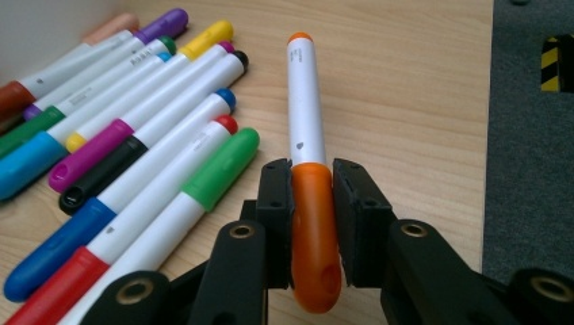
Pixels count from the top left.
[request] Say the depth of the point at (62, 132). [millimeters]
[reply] 162
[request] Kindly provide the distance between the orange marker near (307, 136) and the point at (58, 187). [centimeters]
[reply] 12.4
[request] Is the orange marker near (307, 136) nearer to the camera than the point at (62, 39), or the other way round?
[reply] orange marker near (307, 136)
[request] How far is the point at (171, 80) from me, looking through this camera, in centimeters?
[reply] 17.9
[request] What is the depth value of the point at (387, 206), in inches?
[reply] 2.8
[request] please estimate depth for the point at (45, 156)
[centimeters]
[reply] 15.6
